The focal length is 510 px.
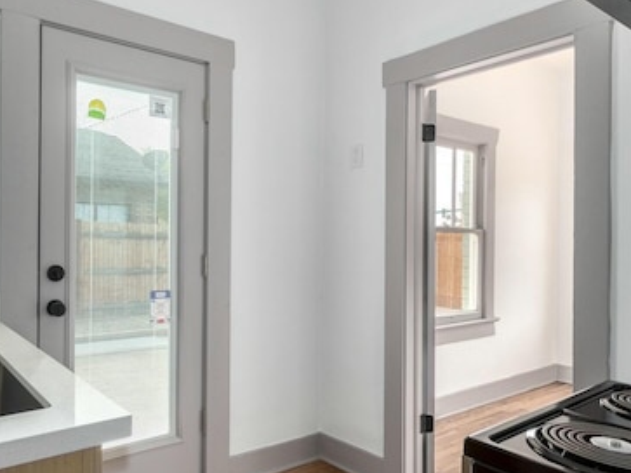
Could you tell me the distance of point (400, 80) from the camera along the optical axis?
2.57m

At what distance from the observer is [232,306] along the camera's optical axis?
2529 mm

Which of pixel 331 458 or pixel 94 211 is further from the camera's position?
pixel 331 458

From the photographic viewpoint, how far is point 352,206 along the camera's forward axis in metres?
2.82

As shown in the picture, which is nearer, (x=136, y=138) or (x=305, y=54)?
(x=136, y=138)

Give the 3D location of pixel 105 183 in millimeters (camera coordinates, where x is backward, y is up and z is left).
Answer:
(-2100, 229, 911)

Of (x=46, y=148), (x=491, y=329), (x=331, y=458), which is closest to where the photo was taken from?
(x=46, y=148)

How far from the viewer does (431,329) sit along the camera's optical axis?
267 cm

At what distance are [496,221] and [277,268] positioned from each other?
85.6 inches

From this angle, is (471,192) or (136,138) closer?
(136,138)

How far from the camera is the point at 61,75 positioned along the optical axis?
6.37 feet

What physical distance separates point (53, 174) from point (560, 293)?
4.38 metres

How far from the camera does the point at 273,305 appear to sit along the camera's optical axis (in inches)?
107

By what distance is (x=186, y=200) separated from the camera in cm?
234

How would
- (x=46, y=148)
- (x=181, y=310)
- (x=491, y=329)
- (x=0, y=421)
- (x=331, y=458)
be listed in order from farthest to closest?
(x=491, y=329) → (x=331, y=458) → (x=181, y=310) → (x=46, y=148) → (x=0, y=421)

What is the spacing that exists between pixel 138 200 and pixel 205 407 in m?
1.03

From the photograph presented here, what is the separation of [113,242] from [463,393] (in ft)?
9.27

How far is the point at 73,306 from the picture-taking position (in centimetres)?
200

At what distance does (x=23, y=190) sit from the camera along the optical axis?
183 centimetres

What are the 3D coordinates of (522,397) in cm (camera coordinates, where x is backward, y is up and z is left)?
(-429, -126, -158)

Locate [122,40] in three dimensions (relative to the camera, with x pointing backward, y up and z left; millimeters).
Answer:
(-2111, 843, 835)

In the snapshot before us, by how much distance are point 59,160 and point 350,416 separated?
1.95m

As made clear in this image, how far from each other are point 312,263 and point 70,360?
55.3 inches
